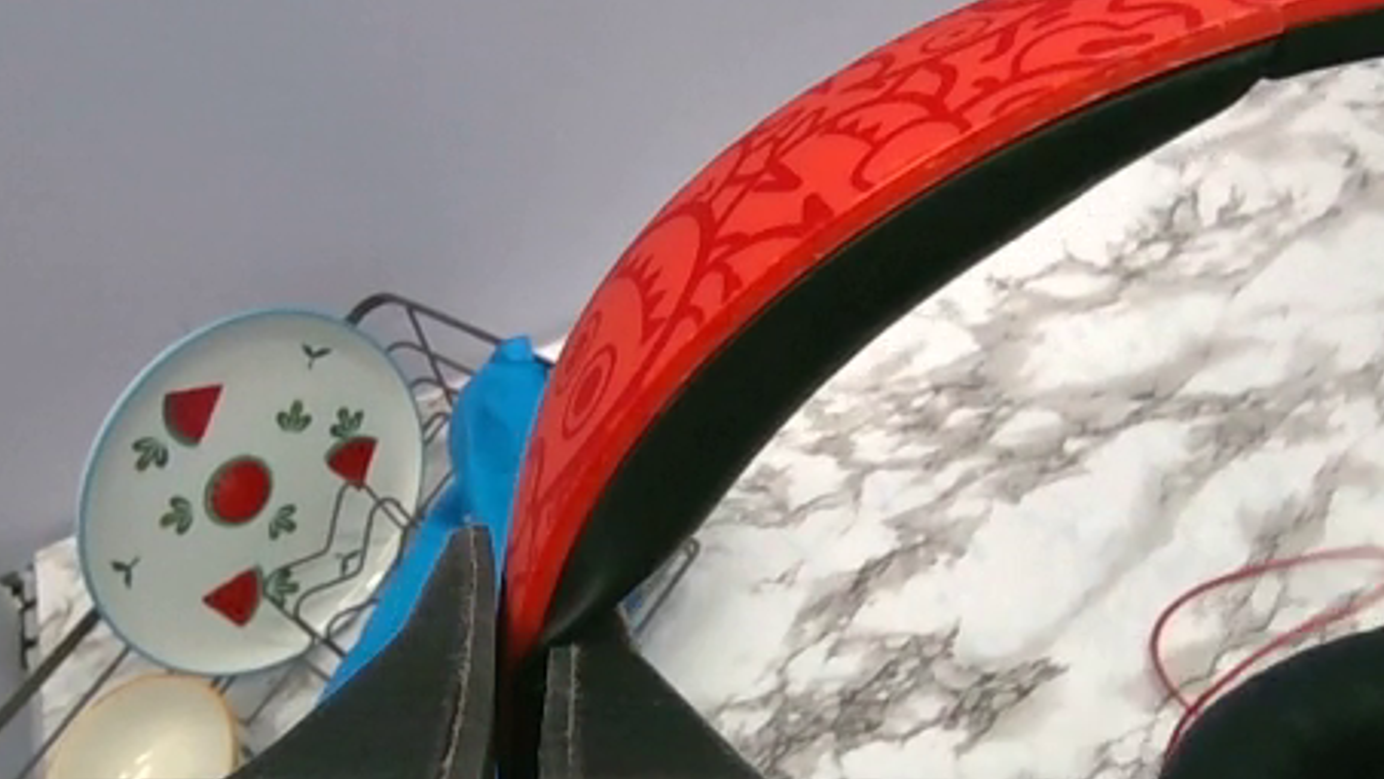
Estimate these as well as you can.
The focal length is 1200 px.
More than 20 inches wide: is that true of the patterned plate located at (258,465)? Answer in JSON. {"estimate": false}
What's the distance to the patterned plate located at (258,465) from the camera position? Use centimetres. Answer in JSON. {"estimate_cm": 65}
